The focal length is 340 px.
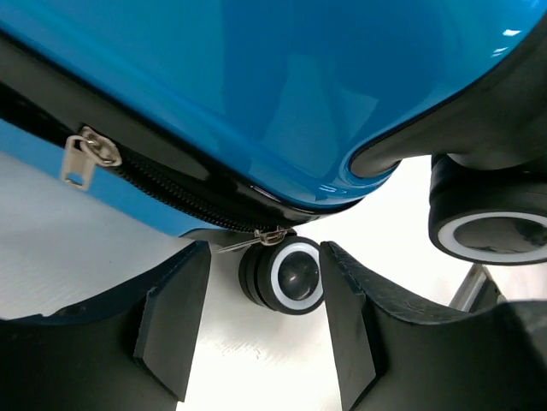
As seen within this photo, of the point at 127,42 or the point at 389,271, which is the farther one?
the point at 389,271

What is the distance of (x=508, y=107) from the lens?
0.075 metres

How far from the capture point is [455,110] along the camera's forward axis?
77mm

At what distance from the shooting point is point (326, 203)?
122mm

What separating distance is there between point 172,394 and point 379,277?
0.071m

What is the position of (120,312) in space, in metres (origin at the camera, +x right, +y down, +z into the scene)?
(-0.033, 0.022, 0.071)

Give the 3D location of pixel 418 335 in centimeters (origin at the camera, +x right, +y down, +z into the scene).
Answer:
(2.1, 1.8, 4.9)

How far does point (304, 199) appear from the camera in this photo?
0.119 meters

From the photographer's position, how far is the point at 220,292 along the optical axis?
247 millimetres

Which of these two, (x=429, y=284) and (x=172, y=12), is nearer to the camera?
(x=172, y=12)

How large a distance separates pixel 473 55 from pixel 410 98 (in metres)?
0.015

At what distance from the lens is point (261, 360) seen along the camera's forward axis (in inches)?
9.86

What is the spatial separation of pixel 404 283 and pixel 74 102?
349 millimetres

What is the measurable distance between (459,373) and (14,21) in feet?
0.394

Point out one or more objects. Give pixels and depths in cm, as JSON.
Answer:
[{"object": "black wheel", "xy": [286, 276], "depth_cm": 23.7}, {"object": "luggage", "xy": [299, 86], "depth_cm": 8.2}]

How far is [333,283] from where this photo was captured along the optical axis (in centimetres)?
11.7

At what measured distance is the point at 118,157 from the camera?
0.374 feet

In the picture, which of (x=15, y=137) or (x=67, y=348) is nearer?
(x=67, y=348)
